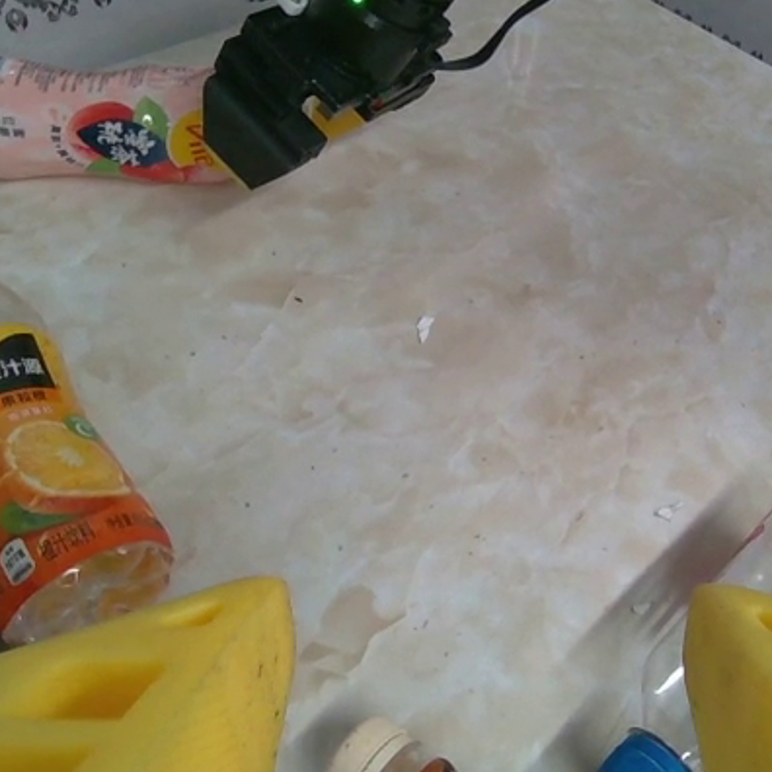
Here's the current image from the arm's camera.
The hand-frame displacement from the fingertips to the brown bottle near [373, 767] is 3.9 centimeters to the left, 17.3 centimeters down and 10.0 centimeters forward.
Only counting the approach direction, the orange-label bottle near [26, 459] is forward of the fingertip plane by 16.5 centimeters.
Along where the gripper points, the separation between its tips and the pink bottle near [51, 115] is 36.7 centimeters.
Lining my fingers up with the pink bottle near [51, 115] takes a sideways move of 24.6 centimeters to the left.
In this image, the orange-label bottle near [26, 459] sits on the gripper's left.
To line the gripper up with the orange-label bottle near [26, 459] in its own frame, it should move 17.3 centimeters to the left and 9.3 centimeters down.
